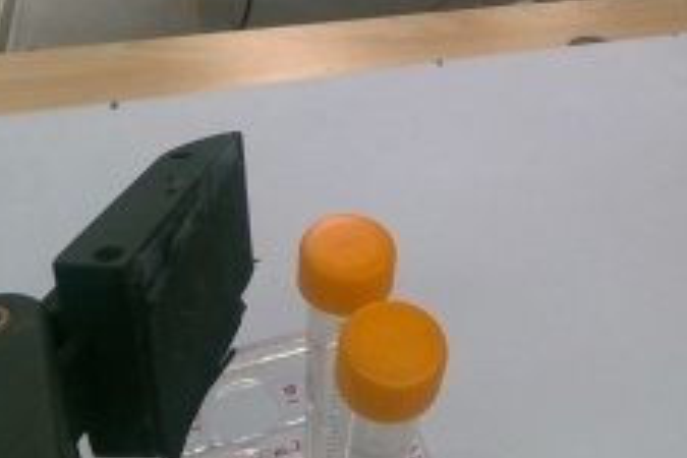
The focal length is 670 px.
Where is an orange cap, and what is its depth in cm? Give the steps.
Location: (392, 355)
Opposite edges: (392, 303), (392, 422)
Span in pixels = 422 - 303 = 119 px
Actual span ≈ 2.2 cm
Depth = focal length · actual span / span in pixels = 670 · 2.2 / 119 = 12.4 cm
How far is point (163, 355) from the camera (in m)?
0.069
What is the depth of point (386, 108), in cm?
39.1
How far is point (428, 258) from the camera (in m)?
0.305
